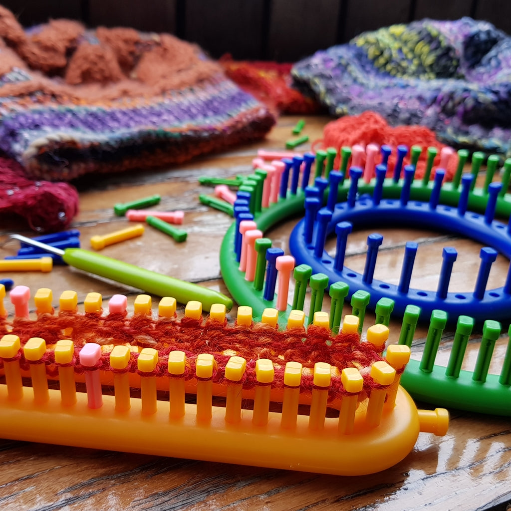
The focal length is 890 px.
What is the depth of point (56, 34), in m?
0.626
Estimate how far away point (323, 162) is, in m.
0.531
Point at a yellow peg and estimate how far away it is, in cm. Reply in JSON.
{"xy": [37, 368], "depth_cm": 33.1}
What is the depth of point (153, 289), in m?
0.419
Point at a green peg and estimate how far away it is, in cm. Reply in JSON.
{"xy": [486, 349], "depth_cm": 35.2}
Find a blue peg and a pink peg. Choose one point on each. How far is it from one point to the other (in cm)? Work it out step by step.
Blue peg: pixel (407, 266), depth ≈ 40.5 cm
Pink peg: pixel (92, 375), depth ≈ 32.9 cm
Gap in the image plane ≈ 13.5 cm
Depth gap = 40.5 − 32.9 = 7.6 cm
Total distance = √(gap in the image plane² + depth gap²) = √(13.5² + 7.6²) = 15.5 cm
